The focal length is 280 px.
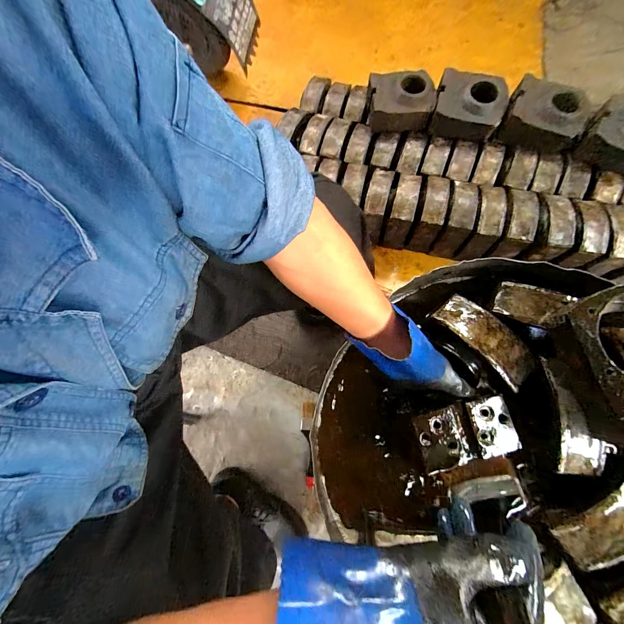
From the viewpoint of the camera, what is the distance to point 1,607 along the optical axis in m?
0.174

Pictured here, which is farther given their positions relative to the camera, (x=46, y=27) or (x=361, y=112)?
(x=361, y=112)

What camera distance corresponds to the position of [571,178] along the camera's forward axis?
77.7cm

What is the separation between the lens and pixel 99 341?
211mm

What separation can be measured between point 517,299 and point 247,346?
0.689 meters

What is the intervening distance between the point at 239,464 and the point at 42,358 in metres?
0.702

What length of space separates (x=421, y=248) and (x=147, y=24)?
2.962ft

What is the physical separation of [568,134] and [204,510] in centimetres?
119.0

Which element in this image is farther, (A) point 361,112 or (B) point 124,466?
(A) point 361,112

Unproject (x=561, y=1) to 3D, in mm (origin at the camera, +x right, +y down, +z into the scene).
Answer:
(1143, -1419, 1274)

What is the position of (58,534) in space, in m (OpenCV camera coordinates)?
(-0.210, 0.184, 0.231)

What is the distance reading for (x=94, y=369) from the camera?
218 millimetres

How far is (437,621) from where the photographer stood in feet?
0.637

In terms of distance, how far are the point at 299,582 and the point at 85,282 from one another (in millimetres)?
268

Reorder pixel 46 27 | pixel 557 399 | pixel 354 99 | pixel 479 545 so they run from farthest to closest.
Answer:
pixel 354 99 > pixel 557 399 > pixel 479 545 > pixel 46 27

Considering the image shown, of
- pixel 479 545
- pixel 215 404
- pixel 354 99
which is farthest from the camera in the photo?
pixel 354 99

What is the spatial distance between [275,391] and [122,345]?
0.601 meters

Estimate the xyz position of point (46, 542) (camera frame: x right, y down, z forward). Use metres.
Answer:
(-0.210, 0.182, 0.220)

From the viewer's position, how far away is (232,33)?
1054 millimetres

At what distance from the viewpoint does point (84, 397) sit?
0.240m

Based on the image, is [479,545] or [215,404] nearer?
[479,545]

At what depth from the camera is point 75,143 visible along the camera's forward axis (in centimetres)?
15.3

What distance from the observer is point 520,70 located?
1.195 meters
